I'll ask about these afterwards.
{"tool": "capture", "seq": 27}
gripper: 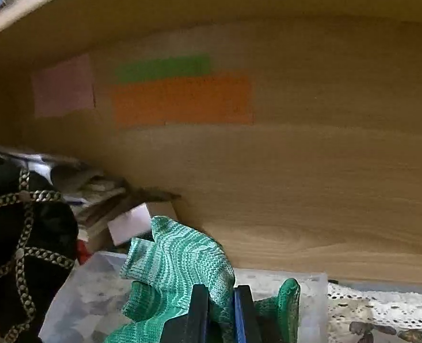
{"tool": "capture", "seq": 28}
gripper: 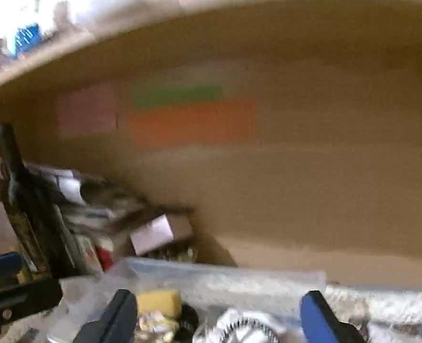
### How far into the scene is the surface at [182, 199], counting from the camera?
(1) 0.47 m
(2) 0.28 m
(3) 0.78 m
1

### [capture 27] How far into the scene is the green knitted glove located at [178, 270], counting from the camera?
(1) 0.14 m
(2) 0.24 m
1

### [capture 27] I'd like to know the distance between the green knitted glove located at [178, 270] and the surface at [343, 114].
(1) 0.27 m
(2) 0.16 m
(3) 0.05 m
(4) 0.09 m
1

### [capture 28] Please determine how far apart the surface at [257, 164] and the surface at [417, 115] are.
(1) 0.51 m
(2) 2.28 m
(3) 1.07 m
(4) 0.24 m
4

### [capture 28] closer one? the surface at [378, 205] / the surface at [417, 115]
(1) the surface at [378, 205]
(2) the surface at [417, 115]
2

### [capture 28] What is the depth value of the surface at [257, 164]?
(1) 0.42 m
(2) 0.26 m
1

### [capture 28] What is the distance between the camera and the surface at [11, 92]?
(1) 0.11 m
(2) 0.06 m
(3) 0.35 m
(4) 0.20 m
3

